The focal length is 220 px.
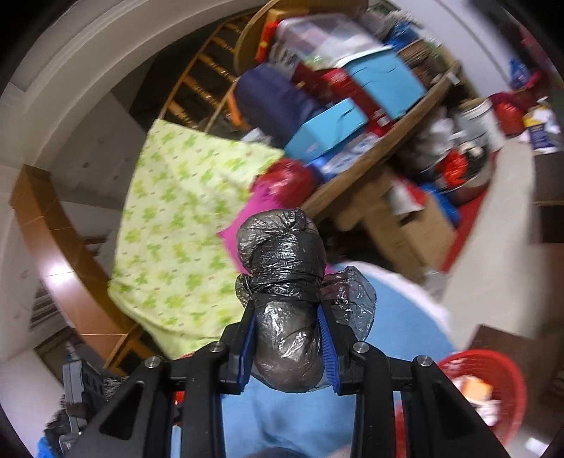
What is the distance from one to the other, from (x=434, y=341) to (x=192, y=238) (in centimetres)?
131.4

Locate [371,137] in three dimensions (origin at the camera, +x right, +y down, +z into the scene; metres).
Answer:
(0.308, -0.401, 0.662)

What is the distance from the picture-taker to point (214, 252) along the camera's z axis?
1.288 meters

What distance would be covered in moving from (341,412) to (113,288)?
161.3 cm

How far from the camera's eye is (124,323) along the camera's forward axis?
1104 millimetres

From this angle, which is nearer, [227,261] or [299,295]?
[299,295]

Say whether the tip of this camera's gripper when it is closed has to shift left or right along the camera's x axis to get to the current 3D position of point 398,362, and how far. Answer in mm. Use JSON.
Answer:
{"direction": "right", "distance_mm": 44}

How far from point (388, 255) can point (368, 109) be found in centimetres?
53.9

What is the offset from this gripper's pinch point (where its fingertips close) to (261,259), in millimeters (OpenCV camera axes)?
(-16, -30, 1)

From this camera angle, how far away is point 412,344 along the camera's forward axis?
33.7cm

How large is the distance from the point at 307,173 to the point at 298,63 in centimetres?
46.9

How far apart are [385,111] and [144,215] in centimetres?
148.8

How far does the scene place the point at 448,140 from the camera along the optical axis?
771 millimetres

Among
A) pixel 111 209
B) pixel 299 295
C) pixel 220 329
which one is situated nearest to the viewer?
pixel 299 295

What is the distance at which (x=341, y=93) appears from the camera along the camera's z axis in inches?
24.10

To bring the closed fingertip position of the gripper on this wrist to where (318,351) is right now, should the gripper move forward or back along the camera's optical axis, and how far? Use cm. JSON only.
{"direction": "back", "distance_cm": 2.8}

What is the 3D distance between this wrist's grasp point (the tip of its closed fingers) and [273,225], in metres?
0.054

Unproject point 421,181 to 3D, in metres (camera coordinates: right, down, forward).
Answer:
(0.770, -0.380, 1.004)

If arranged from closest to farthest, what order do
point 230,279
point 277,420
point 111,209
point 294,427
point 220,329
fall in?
point 294,427 < point 277,420 < point 220,329 < point 230,279 < point 111,209

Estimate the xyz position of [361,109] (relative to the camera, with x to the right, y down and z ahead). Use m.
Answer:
(0.272, -0.498, 0.621)

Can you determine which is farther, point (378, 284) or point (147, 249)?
point (147, 249)

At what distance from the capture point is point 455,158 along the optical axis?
2.681 ft

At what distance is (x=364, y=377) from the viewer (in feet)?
0.201

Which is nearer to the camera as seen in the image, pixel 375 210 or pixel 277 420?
pixel 277 420

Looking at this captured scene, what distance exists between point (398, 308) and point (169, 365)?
1.513 feet

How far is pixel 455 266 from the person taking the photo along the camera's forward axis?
77.5 cm

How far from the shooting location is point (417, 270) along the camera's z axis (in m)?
0.729
